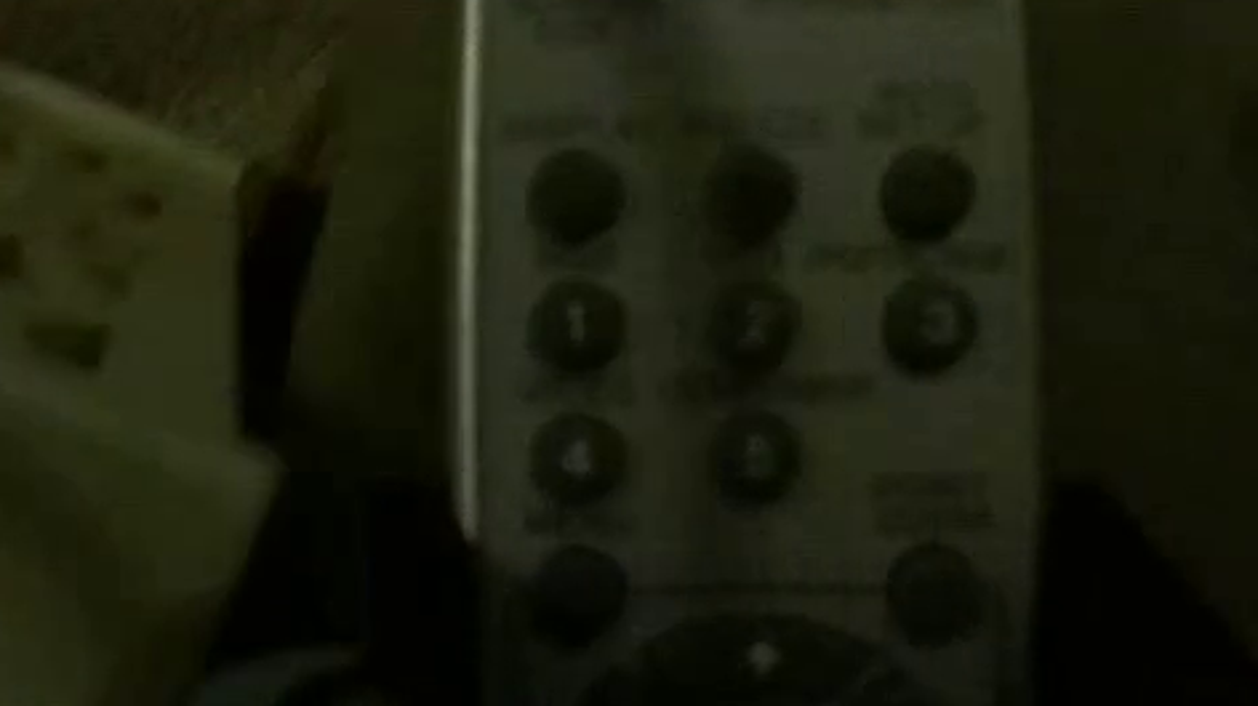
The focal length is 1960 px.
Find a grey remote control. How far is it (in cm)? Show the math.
Position in the image: (750, 195)
Edge pixels: (451, 402), (1038, 402)
Apparent span = 1038 − 451 = 587 px
Physical span ≈ 4.7 cm
Depth = focal length × physical span / apparent span = 1960 × 4.7 / 587 = 15.7 cm
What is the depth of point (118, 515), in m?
0.27
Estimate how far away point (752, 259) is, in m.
0.16
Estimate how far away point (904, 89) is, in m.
0.16
